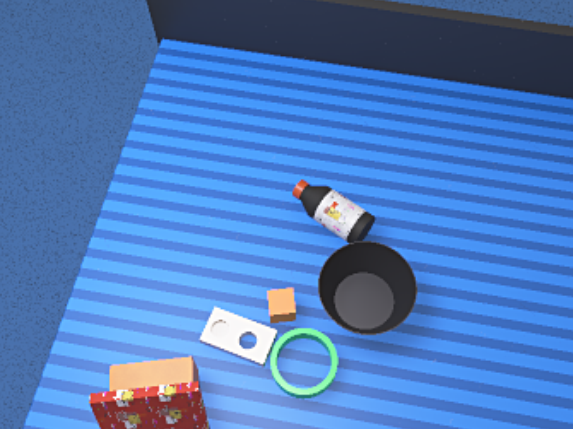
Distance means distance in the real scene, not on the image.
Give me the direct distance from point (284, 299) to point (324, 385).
12.9 cm

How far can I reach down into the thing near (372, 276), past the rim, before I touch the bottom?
5.7 cm

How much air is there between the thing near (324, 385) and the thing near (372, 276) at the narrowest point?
2.5 cm

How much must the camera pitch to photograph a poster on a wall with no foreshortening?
64°

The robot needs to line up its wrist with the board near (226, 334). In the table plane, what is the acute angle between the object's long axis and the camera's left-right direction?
22°

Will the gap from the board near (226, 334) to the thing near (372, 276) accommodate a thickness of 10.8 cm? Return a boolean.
False

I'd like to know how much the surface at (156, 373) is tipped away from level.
0°

